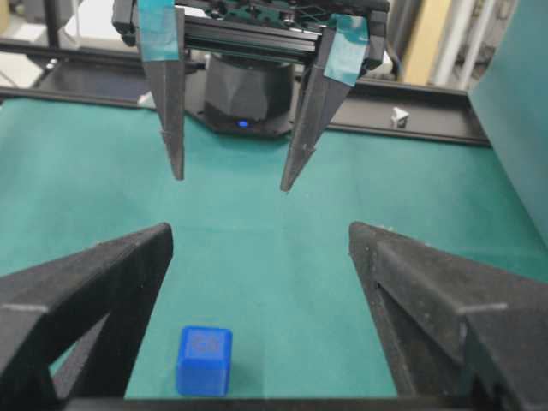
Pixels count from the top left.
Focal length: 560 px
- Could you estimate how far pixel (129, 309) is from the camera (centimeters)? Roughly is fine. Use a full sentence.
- Seen from the camera, pixel (129, 309) lies at a depth of 13 cm.
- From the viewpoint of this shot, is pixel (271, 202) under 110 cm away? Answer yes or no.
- Yes.
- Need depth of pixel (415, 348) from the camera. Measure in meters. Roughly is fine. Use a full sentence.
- The distance between the lens and pixel (415, 348) is 0.12 m.
